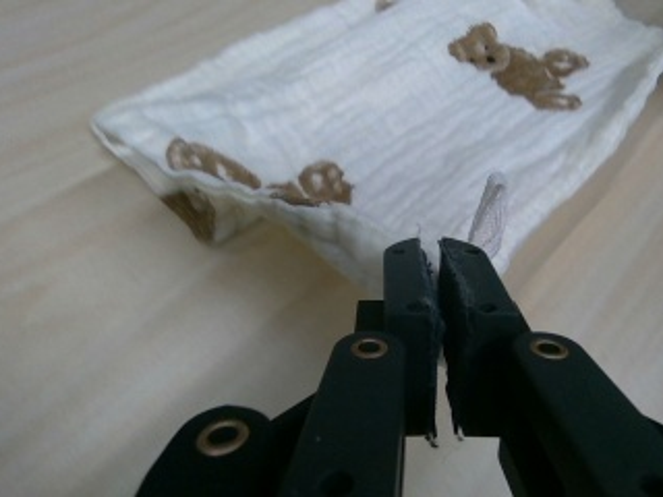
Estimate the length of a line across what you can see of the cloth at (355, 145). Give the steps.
Actual size: about 23.3 cm
Opposite edges: (106, 145), (616, 145)
Apparent size = 616 - 106 = 510 px
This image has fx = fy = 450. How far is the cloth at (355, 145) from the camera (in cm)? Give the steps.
Distance from the camera = focal length * actual size / apparent size = 450 * 23.3 / 510 = 20.6 cm
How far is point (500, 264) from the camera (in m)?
0.18
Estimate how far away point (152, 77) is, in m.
0.21
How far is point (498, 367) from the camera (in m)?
0.08
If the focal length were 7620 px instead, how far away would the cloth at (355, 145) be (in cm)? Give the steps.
Distance from the camera = focal length * actual size / apparent size = 7620 * 23.3 / 510 = 348.1 cm
